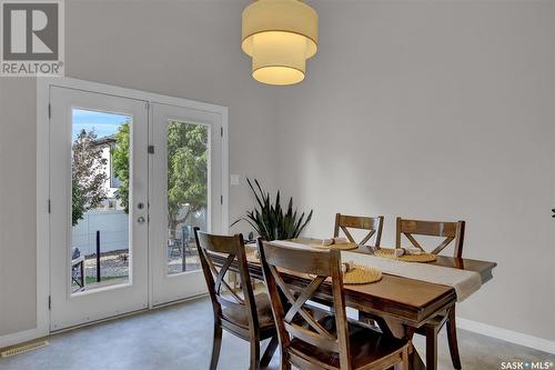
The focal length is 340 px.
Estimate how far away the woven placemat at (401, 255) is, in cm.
202.5
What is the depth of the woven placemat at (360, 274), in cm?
162.4
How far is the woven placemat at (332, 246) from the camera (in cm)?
233.6
